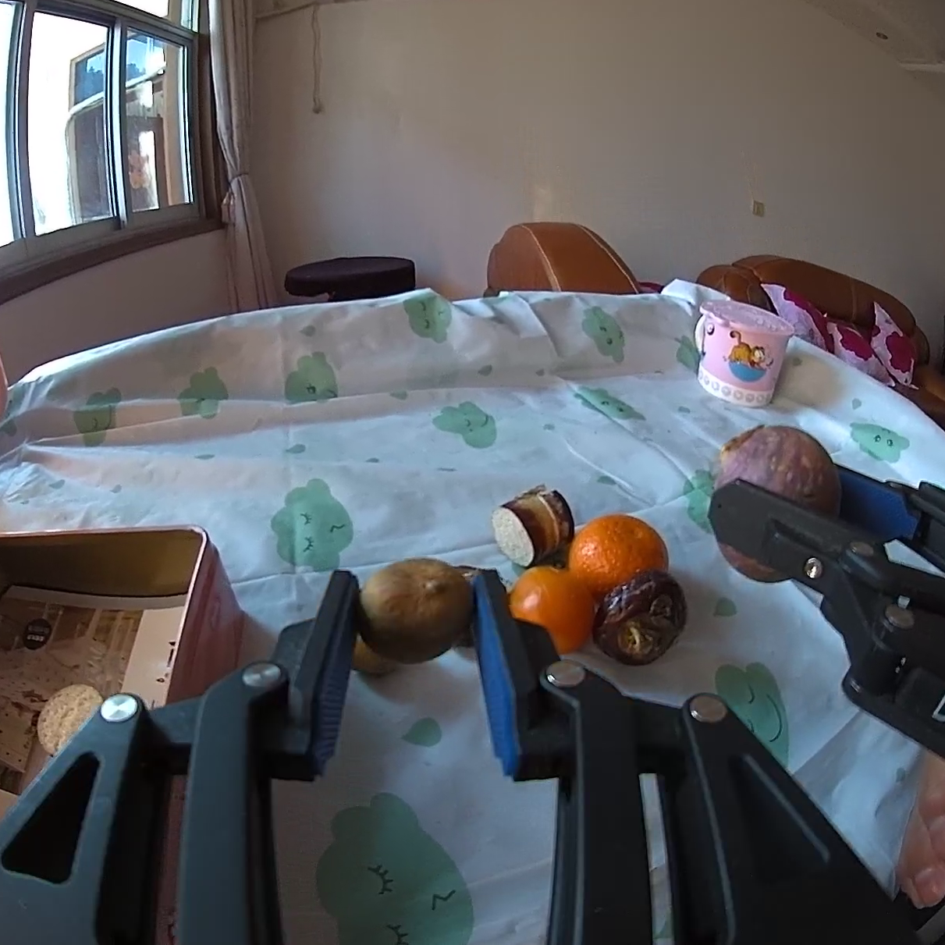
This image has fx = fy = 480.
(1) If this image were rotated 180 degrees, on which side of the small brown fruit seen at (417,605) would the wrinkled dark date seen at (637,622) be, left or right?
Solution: Left
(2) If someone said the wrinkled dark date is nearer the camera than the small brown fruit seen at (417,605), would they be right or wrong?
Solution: Wrong
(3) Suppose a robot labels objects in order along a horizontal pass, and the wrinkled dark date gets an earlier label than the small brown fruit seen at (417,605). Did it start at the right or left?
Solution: Right
